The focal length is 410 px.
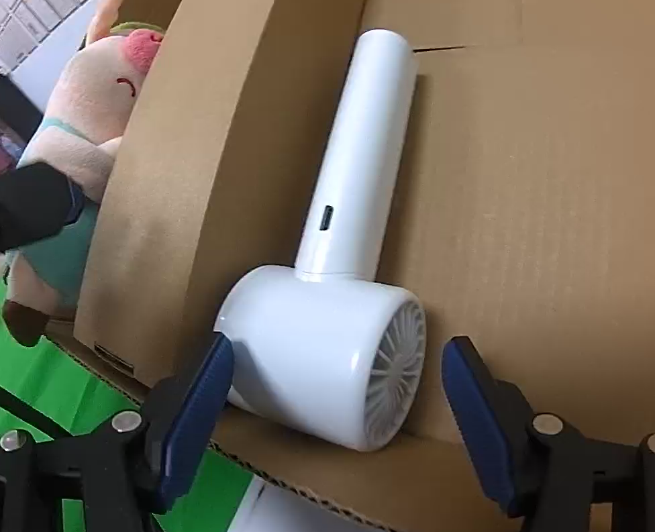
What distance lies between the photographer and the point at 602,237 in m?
0.125

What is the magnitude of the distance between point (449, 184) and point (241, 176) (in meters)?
0.081

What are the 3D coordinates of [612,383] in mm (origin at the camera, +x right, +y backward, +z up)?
(95, -112, -42)

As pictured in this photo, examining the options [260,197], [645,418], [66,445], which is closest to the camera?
[66,445]

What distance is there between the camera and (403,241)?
16.3cm

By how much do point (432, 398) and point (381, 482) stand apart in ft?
0.150

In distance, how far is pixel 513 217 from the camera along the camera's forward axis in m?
0.144

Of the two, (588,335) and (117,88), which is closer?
(588,335)

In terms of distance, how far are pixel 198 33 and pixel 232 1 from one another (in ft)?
0.071

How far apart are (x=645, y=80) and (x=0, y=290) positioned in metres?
0.639

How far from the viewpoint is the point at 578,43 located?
0.136 metres

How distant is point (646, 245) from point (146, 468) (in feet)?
0.534

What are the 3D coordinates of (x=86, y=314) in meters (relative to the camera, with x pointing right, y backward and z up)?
(-0.104, -0.158, -0.022)

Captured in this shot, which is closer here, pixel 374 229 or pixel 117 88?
pixel 374 229

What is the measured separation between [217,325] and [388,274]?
0.227ft

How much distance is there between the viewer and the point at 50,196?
9.2 cm

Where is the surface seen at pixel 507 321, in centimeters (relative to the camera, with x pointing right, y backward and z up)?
(6.4, -13.8, -2.1)

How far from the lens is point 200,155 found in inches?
5.58

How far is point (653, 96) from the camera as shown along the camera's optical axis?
0.117 metres

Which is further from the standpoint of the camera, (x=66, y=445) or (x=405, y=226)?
(x=405, y=226)

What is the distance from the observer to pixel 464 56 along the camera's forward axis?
0.536 ft

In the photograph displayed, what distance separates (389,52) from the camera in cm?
15.2

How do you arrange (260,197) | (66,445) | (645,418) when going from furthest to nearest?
(260,197) → (645,418) → (66,445)
